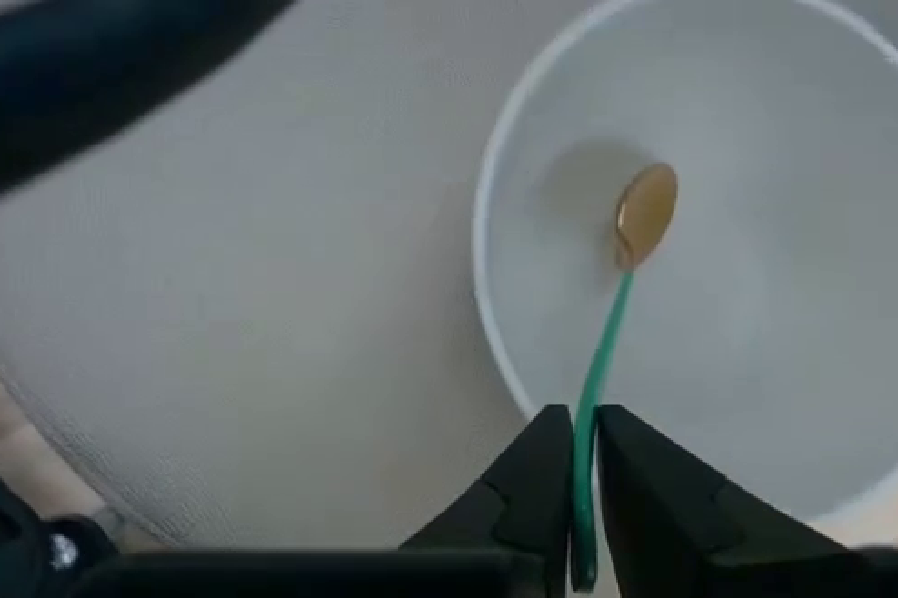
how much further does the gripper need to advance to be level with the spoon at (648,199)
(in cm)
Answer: Approximately 12.8 centimeters
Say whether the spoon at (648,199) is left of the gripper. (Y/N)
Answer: N
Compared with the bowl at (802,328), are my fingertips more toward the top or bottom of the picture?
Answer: Bottom
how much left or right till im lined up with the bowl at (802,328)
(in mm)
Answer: Right 91 millimeters
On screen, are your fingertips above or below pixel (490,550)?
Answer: Above
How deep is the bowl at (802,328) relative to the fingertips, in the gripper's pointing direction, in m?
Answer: Approximately 0.113 meters
